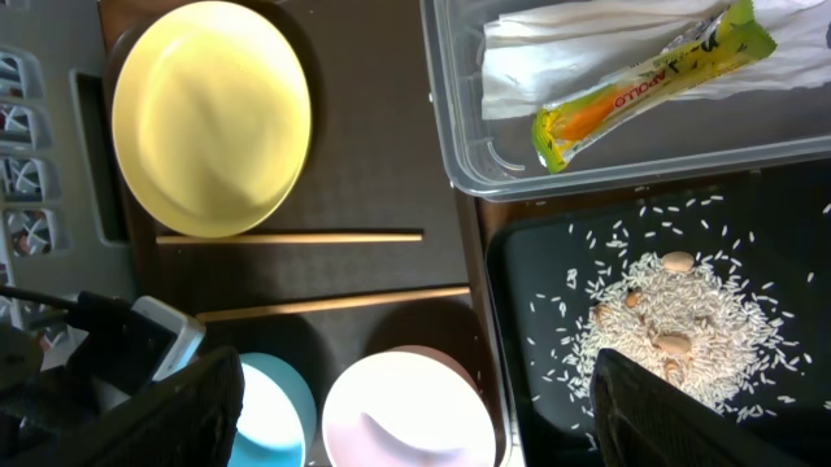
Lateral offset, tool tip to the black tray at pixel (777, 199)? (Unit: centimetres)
22.8 cm right
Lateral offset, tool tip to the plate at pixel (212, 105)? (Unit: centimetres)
16.8 cm left
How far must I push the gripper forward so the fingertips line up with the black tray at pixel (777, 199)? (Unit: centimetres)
17.6 cm
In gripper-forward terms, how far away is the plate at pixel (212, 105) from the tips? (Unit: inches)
11.3 in
